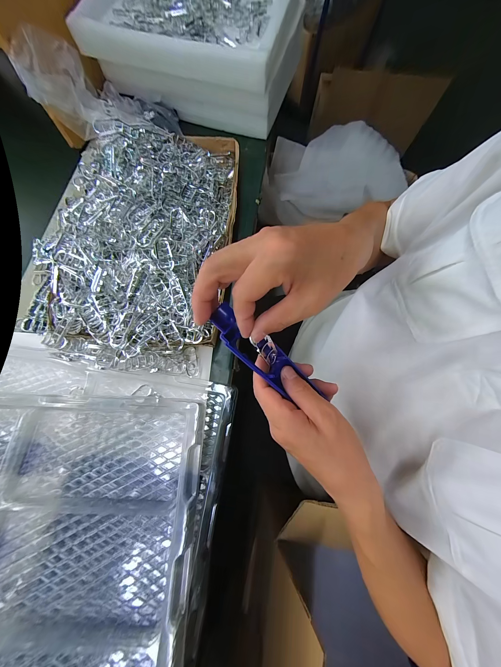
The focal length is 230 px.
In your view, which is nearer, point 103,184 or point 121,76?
point 103,184

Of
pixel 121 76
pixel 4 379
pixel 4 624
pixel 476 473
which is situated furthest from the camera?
pixel 121 76

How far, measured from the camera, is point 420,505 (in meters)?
0.237

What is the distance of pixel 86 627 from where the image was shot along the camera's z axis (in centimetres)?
21.9

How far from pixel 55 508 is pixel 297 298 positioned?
0.348 m

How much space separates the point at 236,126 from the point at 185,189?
241mm

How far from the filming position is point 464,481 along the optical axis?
192 millimetres

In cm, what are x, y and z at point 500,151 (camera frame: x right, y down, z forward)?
(21.3, -15.5, 19.2)

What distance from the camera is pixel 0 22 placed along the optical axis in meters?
0.323

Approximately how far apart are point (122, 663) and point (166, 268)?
1.389 ft

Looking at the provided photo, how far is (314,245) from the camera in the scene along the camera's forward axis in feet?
0.557

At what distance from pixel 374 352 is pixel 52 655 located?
17.52 inches

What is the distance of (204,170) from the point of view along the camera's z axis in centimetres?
42.5

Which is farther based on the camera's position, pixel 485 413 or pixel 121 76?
pixel 121 76

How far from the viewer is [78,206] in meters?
0.366

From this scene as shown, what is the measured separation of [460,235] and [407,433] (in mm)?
205

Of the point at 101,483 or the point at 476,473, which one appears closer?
the point at 476,473

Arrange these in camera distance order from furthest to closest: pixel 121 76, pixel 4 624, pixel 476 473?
pixel 121 76 > pixel 4 624 > pixel 476 473

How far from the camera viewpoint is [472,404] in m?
0.201

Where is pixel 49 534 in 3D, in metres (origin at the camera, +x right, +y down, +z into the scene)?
(-0.216, 0.217, 0.242)

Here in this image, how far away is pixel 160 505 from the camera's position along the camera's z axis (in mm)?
258

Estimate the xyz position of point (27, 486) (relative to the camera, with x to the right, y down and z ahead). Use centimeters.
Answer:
(-25.7, 17.7, 25.9)

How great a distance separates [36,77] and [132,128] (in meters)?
0.136
